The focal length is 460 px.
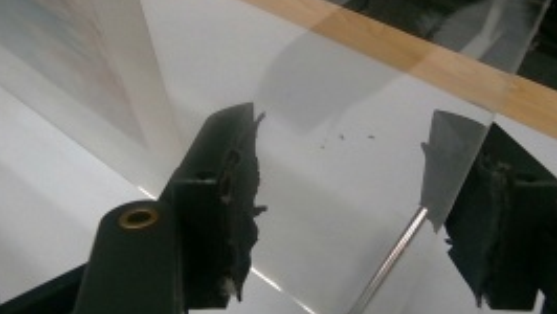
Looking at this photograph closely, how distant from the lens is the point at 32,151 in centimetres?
25.2

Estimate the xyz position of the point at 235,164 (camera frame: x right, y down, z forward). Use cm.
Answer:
(-0.8, 0.1, 8.3)

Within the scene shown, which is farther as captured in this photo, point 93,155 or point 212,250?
point 93,155

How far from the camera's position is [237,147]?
0.283 feet

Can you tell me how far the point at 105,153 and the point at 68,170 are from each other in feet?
0.08

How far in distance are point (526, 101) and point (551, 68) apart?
145.0 cm

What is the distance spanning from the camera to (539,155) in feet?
0.90

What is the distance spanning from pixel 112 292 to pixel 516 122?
30.0 centimetres

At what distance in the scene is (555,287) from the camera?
69 mm

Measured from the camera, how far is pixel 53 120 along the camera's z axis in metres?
0.26

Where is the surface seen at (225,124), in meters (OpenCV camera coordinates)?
(-0.010, -0.007, 0.091)

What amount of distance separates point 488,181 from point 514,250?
0.038 ft

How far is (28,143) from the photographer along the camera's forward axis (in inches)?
10.06

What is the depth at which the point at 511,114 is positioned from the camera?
1.090ft

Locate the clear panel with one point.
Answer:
[380,130]

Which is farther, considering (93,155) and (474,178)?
(93,155)

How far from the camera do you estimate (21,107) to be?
0.905 ft
